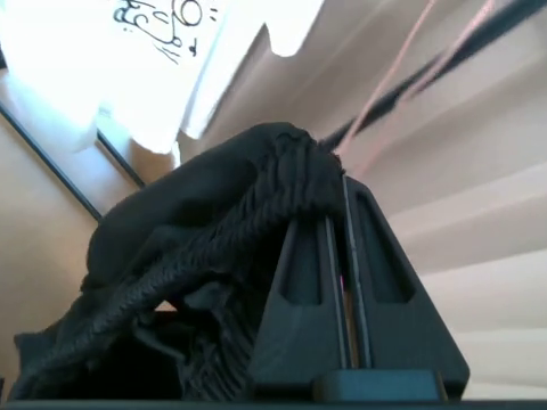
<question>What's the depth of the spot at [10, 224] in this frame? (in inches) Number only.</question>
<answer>41</answer>
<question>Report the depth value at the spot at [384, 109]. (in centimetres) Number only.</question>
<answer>39</answer>
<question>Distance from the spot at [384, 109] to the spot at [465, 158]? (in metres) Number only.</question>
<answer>0.29</answer>
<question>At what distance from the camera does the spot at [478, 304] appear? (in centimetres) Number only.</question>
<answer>74</answer>
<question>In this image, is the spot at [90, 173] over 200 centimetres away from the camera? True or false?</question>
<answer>False.</answer>
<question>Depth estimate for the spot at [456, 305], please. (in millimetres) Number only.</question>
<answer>781</answer>
